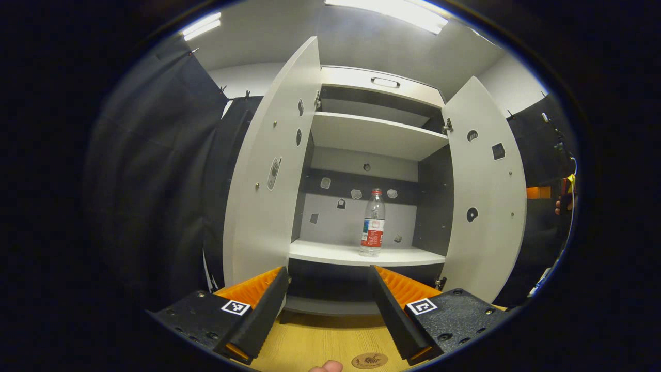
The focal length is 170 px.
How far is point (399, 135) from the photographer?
51.2cm

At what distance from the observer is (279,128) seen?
0.738ft

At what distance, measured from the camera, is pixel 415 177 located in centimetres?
70.0

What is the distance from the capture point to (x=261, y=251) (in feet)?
0.691

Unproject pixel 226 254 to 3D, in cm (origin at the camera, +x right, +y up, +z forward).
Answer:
(-10.5, -7.8, 13.3)

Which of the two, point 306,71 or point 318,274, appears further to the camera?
point 318,274

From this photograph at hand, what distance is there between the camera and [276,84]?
182 millimetres

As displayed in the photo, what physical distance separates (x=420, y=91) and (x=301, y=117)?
20.45 inches

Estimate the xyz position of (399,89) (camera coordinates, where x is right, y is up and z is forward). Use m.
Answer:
(0.267, 0.426, 0.475)

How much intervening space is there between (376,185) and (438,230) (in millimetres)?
335

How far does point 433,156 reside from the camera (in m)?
0.571

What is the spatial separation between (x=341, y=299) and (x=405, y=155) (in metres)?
0.710

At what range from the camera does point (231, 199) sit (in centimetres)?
14.6

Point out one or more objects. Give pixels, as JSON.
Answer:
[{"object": "round dark disc", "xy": [370, 360]}]

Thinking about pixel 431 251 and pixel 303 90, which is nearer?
pixel 303 90

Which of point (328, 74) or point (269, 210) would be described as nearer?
point (269, 210)

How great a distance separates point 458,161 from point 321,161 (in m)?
0.540

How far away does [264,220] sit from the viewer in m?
0.221
